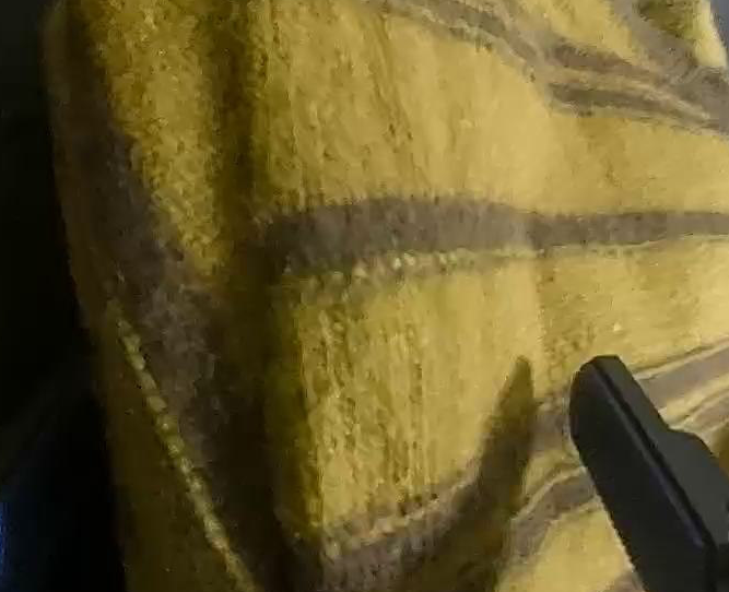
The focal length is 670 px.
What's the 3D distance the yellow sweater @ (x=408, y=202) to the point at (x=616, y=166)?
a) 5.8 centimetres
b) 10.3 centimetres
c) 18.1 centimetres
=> b
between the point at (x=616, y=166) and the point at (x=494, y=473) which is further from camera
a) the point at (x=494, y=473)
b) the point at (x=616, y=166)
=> b
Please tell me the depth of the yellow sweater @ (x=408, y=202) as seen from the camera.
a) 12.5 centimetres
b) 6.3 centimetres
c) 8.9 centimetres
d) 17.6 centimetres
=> c
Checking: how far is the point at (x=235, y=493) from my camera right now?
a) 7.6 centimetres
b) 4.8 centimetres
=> a
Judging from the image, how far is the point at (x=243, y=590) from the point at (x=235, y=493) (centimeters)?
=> 1.3 centimetres.
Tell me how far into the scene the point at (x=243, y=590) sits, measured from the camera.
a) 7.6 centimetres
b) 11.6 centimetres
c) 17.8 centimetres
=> a
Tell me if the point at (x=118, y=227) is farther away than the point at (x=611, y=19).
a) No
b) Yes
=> a
